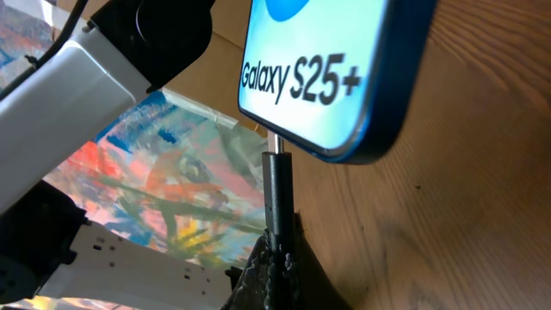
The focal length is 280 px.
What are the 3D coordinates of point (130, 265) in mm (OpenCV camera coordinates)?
(-152, 119, 295)

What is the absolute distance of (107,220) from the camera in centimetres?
110.6

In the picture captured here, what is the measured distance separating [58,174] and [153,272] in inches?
34.16

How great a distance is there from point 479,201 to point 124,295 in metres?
0.38

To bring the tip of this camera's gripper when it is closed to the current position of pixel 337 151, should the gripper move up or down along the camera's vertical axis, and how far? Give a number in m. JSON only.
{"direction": "up", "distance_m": 0.035}

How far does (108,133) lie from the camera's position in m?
0.85

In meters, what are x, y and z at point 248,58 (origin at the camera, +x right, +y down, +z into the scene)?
(-0.009, -0.033, 0.098)

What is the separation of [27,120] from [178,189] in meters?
0.88

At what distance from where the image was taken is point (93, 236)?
0.943ft

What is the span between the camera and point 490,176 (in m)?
0.30

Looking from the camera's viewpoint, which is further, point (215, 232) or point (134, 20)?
point (215, 232)

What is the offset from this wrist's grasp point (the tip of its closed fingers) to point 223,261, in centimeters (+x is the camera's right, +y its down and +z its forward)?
(-24.3, 49.4, 127.2)

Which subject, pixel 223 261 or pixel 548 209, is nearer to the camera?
pixel 548 209

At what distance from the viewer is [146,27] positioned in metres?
0.17

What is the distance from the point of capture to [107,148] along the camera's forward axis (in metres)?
0.89

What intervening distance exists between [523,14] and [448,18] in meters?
0.11

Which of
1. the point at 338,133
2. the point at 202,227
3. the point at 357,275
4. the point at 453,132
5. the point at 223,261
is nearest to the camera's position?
the point at 338,133

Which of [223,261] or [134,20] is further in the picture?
[223,261]

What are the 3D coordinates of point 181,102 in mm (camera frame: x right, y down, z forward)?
(-264, -148, 804)

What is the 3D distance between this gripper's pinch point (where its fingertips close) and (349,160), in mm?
61

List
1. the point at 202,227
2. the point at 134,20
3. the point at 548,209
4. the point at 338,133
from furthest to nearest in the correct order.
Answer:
the point at 202,227, the point at 548,209, the point at 134,20, the point at 338,133

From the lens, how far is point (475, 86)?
1.150 feet

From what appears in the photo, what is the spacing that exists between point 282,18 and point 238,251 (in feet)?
4.42

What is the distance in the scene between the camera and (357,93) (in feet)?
0.14

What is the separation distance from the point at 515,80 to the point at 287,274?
38.2 cm

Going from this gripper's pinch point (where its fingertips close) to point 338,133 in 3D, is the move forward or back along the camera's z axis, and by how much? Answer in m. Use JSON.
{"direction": "back", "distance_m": 0.049}

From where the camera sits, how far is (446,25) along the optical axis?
0.43m
